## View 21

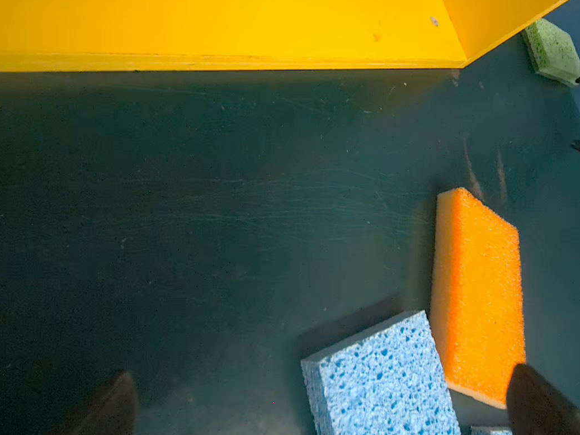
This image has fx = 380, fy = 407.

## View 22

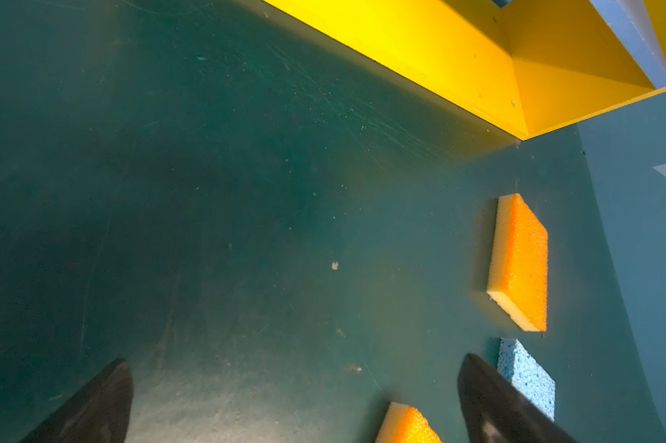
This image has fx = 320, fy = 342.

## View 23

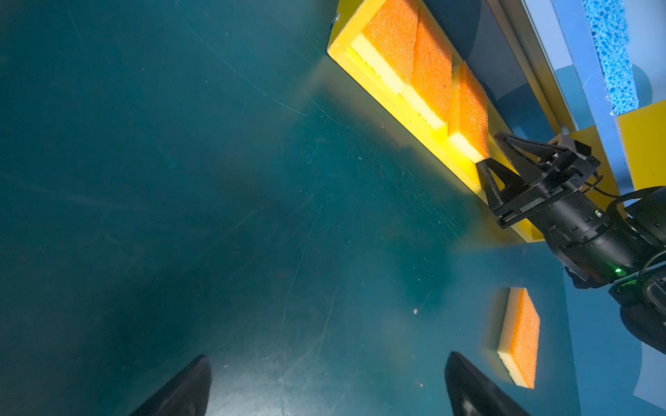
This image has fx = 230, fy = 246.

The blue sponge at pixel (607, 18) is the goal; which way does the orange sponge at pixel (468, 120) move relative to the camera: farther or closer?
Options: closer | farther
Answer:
closer
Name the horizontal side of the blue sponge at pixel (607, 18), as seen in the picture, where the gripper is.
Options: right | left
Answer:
left
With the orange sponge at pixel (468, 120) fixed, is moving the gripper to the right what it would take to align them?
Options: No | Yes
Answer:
Yes
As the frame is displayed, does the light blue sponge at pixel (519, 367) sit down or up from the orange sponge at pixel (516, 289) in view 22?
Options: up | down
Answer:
down
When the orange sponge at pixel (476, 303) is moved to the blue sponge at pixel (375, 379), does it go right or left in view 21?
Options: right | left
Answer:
left
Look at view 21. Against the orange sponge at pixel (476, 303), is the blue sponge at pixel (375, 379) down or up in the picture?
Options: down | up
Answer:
down
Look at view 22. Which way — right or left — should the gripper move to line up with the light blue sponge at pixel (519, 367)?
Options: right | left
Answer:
right
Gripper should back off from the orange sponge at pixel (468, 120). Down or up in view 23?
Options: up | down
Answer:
down
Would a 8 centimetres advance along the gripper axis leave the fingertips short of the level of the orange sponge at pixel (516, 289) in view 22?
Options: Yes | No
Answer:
Yes
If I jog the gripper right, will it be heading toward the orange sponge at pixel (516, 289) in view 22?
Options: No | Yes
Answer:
Yes
